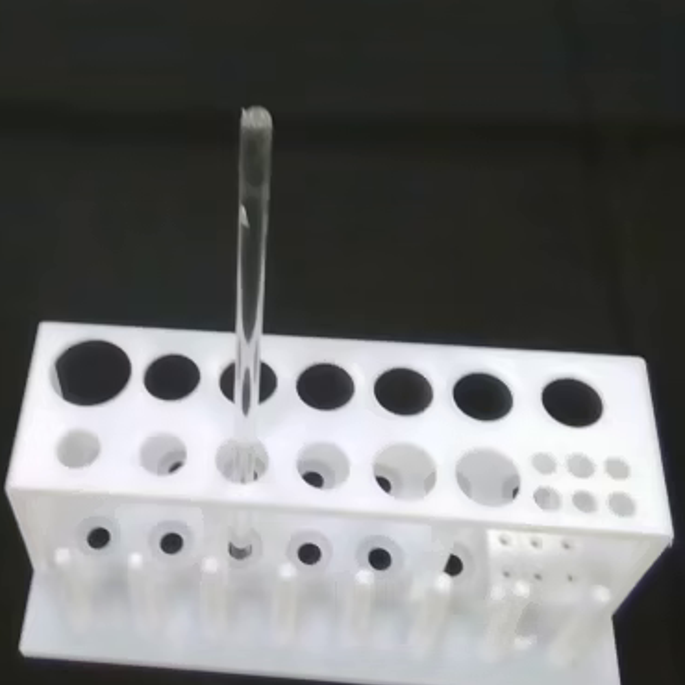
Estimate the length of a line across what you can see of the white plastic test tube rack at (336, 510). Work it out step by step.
Physical size: about 22.5 cm
Edges: (7, 491), (672, 533)
Size in pixels = sqrt((672 - 7)^2 + (533 - 491)^2) = 666 px
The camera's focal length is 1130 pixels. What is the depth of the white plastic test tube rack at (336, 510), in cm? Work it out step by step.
Distance from the camera = focal length * physical size / size in pixels = 1130 * 22.5 / 666 = 38.2 cm
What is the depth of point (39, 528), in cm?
41.9
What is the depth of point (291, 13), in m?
0.666
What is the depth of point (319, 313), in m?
0.539
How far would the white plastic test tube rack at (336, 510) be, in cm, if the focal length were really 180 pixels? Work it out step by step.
Distance from the camera = focal length * physical size / size in pixels = 180 * 22.5 / 666 = 6.1 cm
